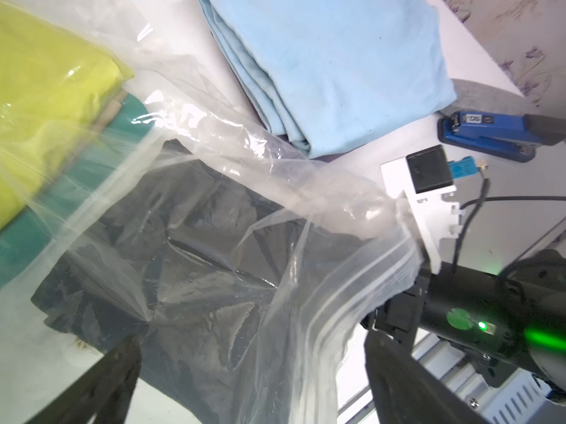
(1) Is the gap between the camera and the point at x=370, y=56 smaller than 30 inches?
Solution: yes
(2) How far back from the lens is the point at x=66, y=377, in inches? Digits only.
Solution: 8.8
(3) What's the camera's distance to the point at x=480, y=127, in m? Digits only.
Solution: 0.371
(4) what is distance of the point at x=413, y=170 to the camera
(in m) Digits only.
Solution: 0.207
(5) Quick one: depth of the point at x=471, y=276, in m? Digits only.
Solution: 0.201
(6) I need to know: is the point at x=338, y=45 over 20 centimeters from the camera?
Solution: yes
